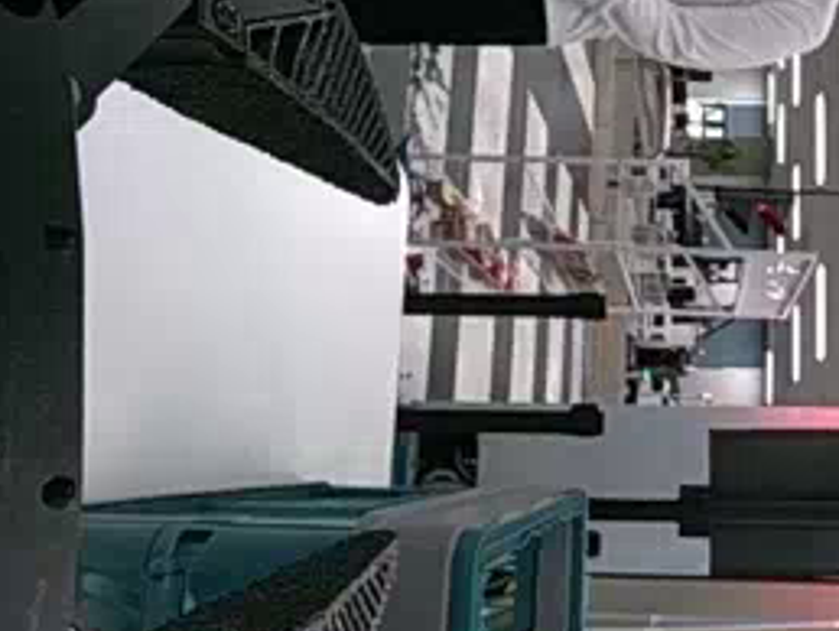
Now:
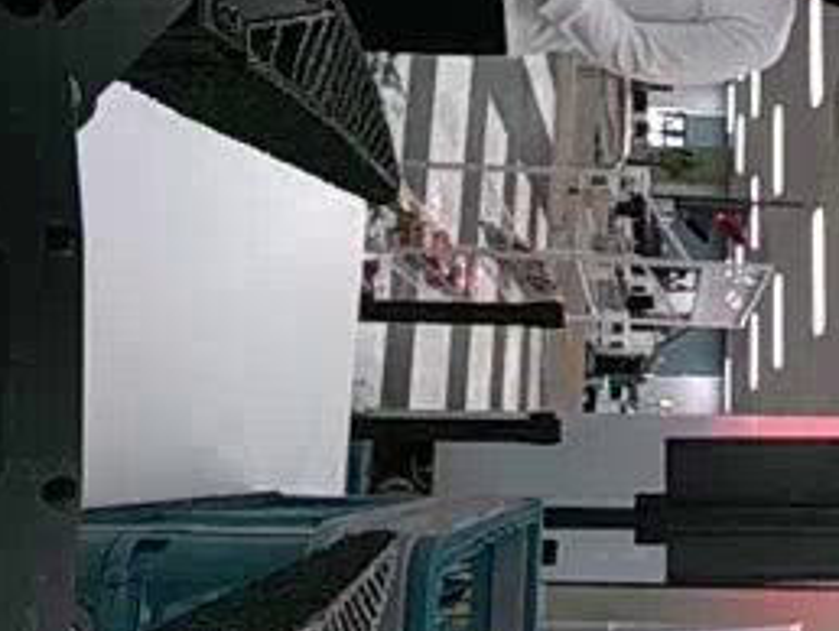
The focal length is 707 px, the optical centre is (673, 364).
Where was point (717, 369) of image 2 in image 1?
[758, 360]
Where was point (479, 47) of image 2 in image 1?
[520, 36]
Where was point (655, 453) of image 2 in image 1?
[698, 445]
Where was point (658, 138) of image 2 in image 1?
[698, 129]
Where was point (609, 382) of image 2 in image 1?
[650, 374]
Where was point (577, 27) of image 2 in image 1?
[616, 12]
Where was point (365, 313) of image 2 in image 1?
[409, 307]
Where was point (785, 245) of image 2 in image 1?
[827, 234]
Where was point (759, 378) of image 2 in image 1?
[801, 370]
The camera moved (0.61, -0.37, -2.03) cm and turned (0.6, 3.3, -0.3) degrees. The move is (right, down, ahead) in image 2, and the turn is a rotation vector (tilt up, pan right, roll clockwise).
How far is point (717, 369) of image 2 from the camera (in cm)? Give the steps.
In image 1: (758, 360)
Lens distortion: small
Without the rotation = (758, 360) rotated by (-0.6, -3.3, 0.3) degrees = (717, 368)
Shift in y = 368 - 369 = -1 px, too small to triangulate
Estimated depth ≈ 578.1 cm
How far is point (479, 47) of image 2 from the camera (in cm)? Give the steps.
In image 1: (520, 36)
Lens distortion: small
Without the rotation = (520, 36) rotated by (-0.6, -3.3, 0.3) degrees = (479, 39)
Shift in y = 39 - 47 = -8 px, too small to triangulate
Estimated depth ≈ 126.8 cm
